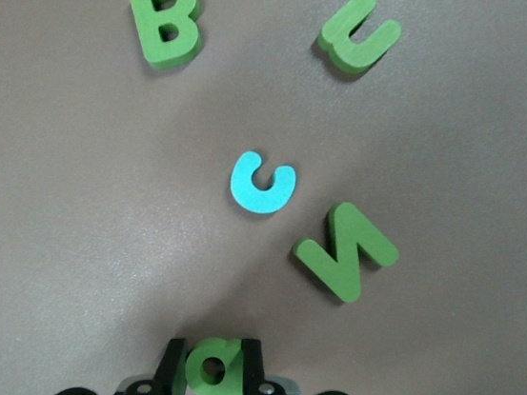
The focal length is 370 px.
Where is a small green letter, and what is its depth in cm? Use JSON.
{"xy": [170, 37], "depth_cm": 14.5}
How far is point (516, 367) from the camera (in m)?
0.154
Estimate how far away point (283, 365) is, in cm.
15.7
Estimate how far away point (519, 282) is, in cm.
15.1
